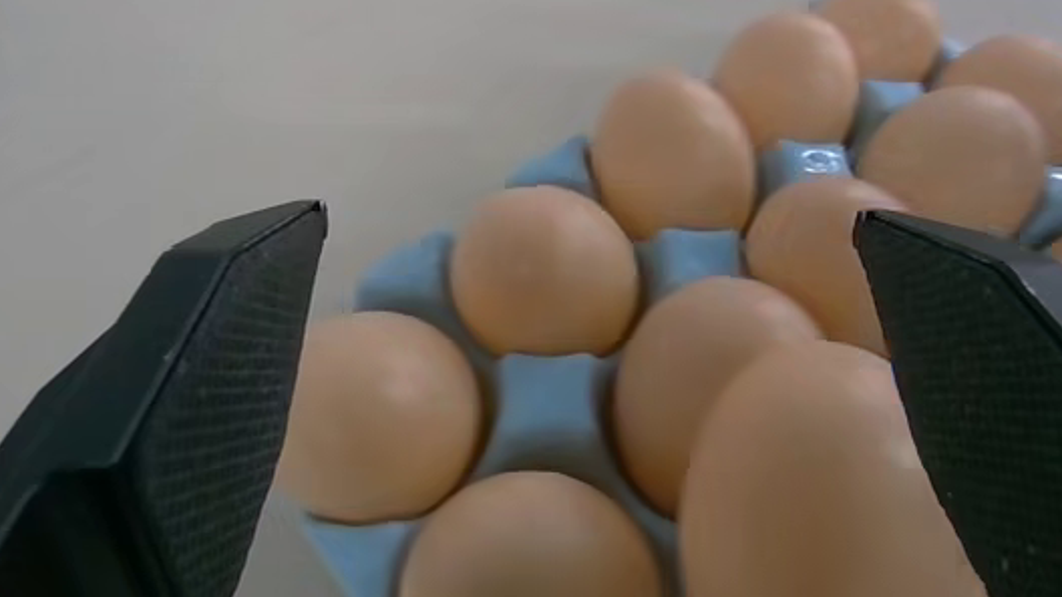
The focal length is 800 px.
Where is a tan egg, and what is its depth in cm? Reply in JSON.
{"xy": [387, 409], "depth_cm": 13.7}
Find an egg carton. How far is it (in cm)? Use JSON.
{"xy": [548, 401], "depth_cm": 14.6}
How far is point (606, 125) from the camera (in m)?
0.189
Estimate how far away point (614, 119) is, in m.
0.188
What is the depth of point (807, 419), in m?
0.111
